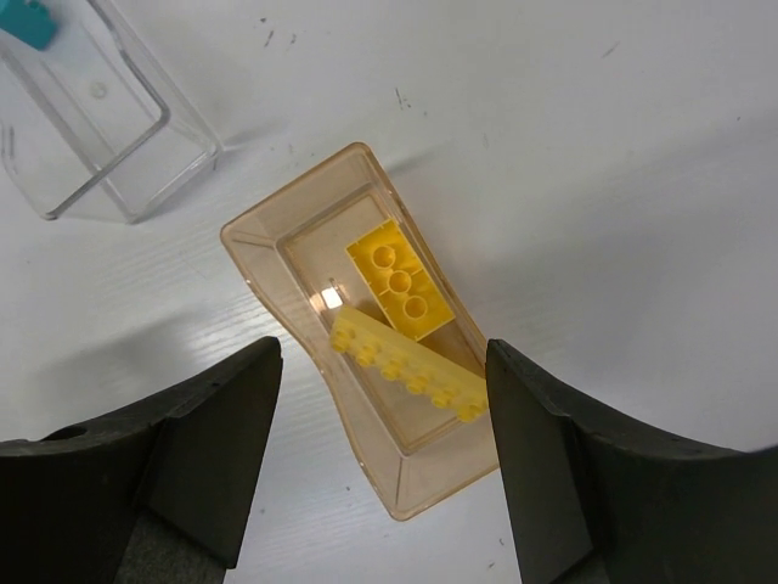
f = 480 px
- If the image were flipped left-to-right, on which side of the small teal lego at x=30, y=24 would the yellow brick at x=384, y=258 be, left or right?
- Left.
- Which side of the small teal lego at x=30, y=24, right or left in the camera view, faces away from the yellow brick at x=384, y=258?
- Left.
